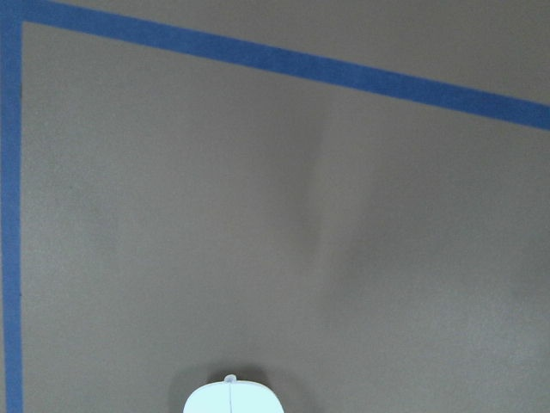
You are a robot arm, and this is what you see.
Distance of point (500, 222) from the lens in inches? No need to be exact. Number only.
7

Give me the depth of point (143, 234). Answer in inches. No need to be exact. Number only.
8

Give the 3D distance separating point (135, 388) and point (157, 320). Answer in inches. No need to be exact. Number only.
2

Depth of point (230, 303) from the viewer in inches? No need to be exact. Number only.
8

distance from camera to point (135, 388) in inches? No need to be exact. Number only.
9

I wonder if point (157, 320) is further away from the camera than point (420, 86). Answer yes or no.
yes

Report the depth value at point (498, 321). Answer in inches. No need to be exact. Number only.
8

